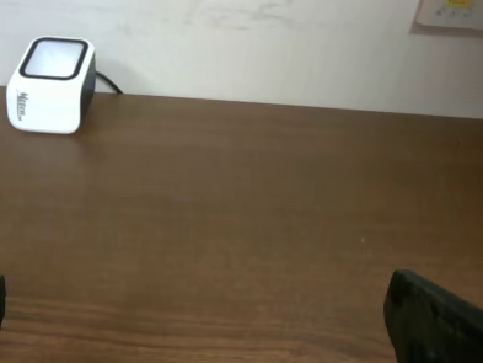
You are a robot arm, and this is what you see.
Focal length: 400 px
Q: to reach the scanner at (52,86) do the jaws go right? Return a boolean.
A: false
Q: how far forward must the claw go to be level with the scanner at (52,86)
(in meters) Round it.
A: about 0.39 meters
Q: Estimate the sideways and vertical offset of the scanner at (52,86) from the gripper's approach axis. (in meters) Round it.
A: 0.17 meters to the left, then 0.07 meters down
